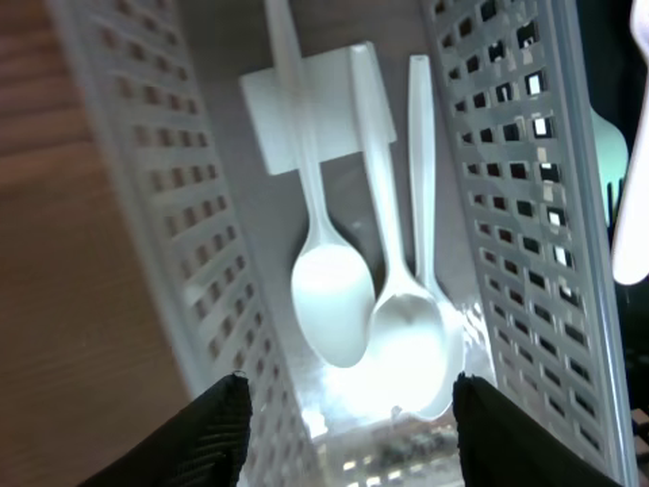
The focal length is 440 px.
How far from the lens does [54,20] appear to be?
7.51 inches

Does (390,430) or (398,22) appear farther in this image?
(390,430)

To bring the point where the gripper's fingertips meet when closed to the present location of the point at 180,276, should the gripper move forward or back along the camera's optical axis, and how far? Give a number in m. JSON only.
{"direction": "forward", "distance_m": 0.032}

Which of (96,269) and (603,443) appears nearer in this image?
(603,443)

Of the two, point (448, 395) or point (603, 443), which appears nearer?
point (603, 443)

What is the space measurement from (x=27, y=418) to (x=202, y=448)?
0.684 ft

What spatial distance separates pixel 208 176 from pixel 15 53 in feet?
0.335

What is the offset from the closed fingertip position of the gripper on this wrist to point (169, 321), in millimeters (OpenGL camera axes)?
(-47, 12, -29)

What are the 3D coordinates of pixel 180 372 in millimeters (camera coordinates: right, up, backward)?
(-72, -65, -223)

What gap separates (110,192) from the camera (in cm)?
20.5

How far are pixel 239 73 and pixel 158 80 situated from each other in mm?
53

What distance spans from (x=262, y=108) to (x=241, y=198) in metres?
0.041

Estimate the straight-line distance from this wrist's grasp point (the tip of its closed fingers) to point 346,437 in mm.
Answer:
151

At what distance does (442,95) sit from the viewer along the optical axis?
197mm

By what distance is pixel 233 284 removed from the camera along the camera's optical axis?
0.174 metres

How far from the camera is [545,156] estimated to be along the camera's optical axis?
5.17 inches

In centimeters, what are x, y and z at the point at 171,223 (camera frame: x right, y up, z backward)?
(-4.4, 0.6, -13.0)

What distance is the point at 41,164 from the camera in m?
0.202

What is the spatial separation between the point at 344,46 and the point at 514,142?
89 mm

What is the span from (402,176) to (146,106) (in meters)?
0.115

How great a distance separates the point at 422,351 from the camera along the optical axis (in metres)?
0.220

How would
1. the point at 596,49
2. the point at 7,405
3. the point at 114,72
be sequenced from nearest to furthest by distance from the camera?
the point at 114,72 < the point at 596,49 < the point at 7,405

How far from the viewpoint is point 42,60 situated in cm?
19.4

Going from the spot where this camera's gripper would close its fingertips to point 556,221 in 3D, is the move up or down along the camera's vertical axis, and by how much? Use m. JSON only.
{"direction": "up", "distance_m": 0.041}

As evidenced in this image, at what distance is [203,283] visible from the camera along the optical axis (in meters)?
0.142

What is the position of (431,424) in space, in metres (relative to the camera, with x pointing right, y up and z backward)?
(0.057, -0.096, -0.230)

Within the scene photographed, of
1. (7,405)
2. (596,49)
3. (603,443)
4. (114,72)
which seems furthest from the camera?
(7,405)
